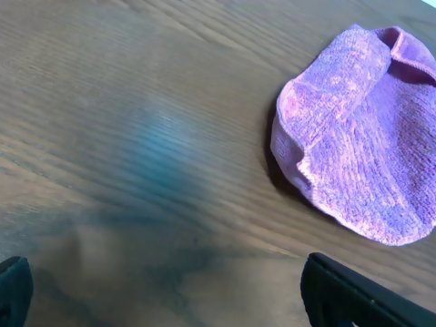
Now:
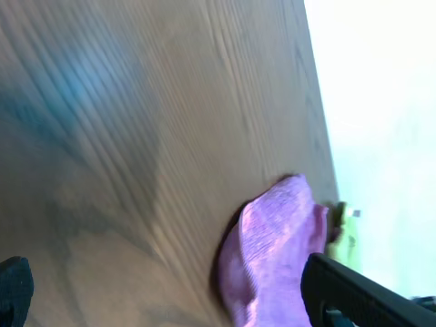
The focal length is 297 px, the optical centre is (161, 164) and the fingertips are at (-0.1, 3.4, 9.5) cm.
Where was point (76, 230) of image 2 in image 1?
[180, 277]
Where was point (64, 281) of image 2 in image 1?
[196, 325]
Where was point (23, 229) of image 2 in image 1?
[135, 302]
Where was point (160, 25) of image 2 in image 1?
[143, 69]
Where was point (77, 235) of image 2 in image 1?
[182, 280]
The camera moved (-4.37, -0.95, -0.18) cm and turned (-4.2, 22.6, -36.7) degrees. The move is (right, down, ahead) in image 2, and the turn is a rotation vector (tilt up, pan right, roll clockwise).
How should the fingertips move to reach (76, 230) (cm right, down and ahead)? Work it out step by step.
Same point in image 1: (180, 277)
Lens distortion: small
Corrected for the turn = (180, 277) rotated by (4.2, -22.6, 36.7) degrees = (-4, 213)
Parallax in x = -4 − 76 = -80 px
Pixels from centre = -4 − 161 = -165 px
Depth = (focal length × move right − pixels from centre × move ahead) ÷ parallax = (297 × (-4.37) − (-165) × (-0.18)) ÷ (-80) = (-1297.89 − 29.7) ÷ (-80) = -1327.59 ÷ (-80) = 16.6 cm
Right of the camera = (x − centre x) × depth ÷ focal length = (76 − 161) × 16.6 ÷ 297 = -4.8 cm
Down from the camera = (y − centre y) × depth ÷ focal length = (230 − 164) × 16.6 ÷ 297 = 3.7 cm
Offset = (right, down, depth) − fingertips = (-4.8, 3.7, 16.6) − (-0.1, 3.4, 9.5) = (-4.7, 0.3, 7.1) cm
Between the fingers? no
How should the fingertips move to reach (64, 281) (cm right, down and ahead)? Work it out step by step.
Same point in image 1: (196, 325)
Lens distortion: small
Corrected for the turn = (196, 325) rotated by (4.2, -22.6, 36.7) degrees = (-20, 264)
Parallax in x = -20 − 64 = -84 px
Pixels from centre = -20 − 161 = -181 px
Depth = (focal length × move right − pixels from centre × move ahead) ÷ parallax = (297 × (-4.37) − (-181) × (-0.18)) ÷ (-84) = (-1297.89 − 32.58) ÷ (-84) = -1330.47 ÷ (-84) = 15.8 cm
Right of the camera = (x − centre x) × depth ÷ focal length = (64 − 161) × 15.8 ÷ 297 = -5.2 cm
Down from the camera = (y − centre y) × depth ÷ focal length = (281 − 164) × 15.8 ÷ 297 = 6.2 cm
Offset = (right, down, depth) − fingertips = (-5.2, 6.2, 15.8) − (-0.1, 3.4, 9.5) = (-5.1, 2.8, 6.3) cm
Between the fingers? no
